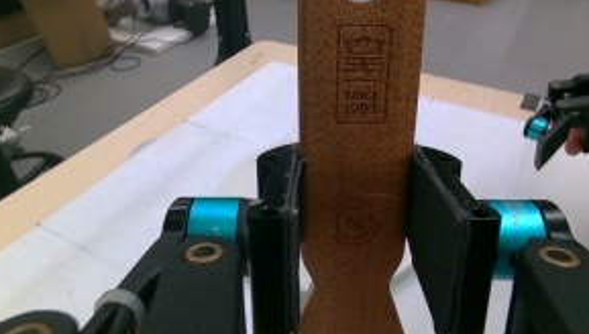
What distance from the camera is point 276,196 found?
0.258 ft

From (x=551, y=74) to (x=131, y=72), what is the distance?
191.3 cm

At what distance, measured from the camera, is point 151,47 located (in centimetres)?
226.1

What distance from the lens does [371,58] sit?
3.56 inches

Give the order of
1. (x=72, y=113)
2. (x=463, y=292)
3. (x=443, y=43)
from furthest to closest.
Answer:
1. (x=443, y=43)
2. (x=72, y=113)
3. (x=463, y=292)

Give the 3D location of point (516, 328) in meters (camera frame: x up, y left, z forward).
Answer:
(-0.027, -0.036, 0.071)

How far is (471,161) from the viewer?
1.547ft

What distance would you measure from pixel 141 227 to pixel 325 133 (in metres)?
0.360

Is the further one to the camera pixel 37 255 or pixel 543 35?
pixel 543 35

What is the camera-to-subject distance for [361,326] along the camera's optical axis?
0.101 m

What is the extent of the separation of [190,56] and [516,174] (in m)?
1.994

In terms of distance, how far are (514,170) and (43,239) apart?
467 millimetres

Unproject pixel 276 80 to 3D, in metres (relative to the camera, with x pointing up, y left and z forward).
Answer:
(0.124, 0.025, 0.633)

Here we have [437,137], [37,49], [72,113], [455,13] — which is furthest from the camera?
[455,13]

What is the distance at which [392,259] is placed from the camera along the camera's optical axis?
0.100 m

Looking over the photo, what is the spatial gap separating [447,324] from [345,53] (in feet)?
0.181

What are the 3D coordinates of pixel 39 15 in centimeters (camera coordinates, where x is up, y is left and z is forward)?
(66.8, 111.7, 196.9)

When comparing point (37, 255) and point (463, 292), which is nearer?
point (463, 292)

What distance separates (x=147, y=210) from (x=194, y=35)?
2.135 m

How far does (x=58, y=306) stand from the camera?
351 millimetres

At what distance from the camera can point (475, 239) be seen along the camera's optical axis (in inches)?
2.78

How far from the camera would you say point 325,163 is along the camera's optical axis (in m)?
0.096
